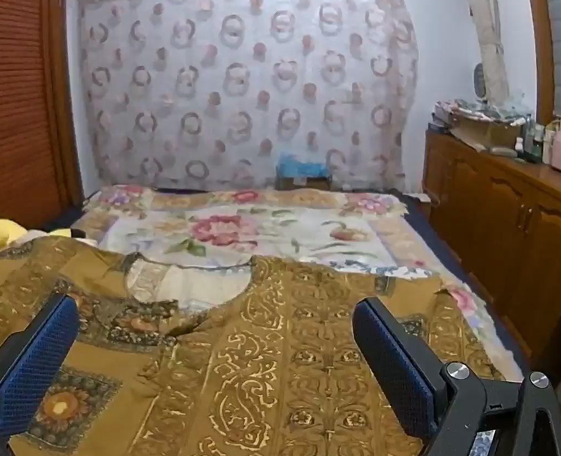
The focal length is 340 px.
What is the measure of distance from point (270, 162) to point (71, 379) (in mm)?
2008

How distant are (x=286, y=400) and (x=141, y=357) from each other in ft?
0.471

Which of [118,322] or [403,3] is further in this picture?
[403,3]

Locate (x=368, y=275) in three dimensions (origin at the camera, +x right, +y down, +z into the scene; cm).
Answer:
(11.9, 6.4, 44.1)

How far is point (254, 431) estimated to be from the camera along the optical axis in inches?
9.13

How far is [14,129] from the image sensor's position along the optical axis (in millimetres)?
894

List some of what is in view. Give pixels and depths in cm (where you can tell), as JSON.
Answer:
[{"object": "wooden cabinet", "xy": [514, 221]}, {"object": "patterned curtain", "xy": [246, 74], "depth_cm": 194.9}]

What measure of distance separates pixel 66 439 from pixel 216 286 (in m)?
0.264

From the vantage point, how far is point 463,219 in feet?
5.597

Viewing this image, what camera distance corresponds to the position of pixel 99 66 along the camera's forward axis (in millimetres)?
1842

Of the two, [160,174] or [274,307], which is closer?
[274,307]

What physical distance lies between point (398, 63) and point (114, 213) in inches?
73.82

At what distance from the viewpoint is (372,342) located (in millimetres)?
95

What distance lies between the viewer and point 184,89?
1962mm

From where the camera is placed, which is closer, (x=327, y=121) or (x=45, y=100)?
(x=45, y=100)

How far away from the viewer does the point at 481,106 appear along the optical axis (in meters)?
1.542

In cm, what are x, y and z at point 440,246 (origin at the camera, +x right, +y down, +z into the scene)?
(58.0, 7.4, 111.8)

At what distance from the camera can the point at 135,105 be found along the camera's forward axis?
1978 mm
